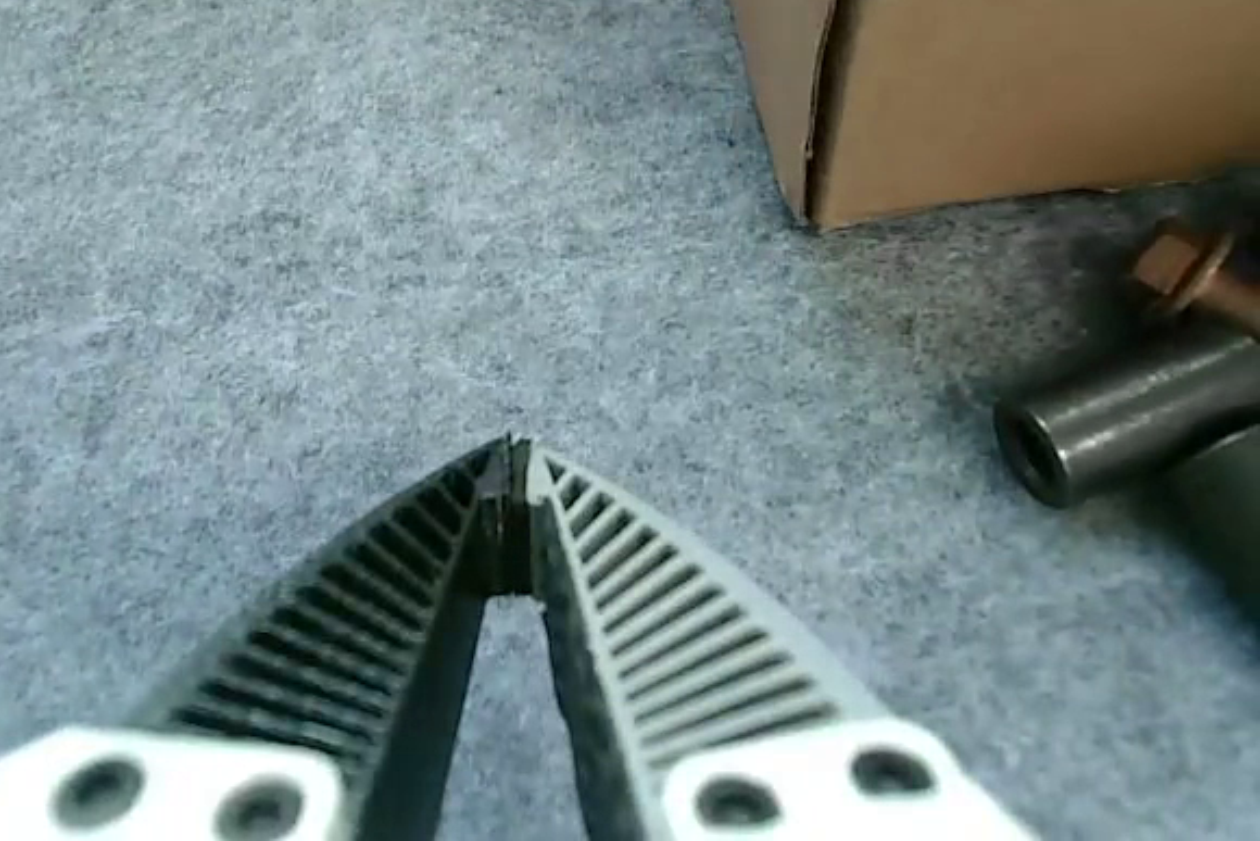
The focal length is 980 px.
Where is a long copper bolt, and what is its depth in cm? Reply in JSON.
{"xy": [1185, 270], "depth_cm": 14.4}
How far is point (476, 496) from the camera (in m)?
0.116
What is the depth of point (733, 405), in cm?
16.0
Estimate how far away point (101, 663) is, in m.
0.157
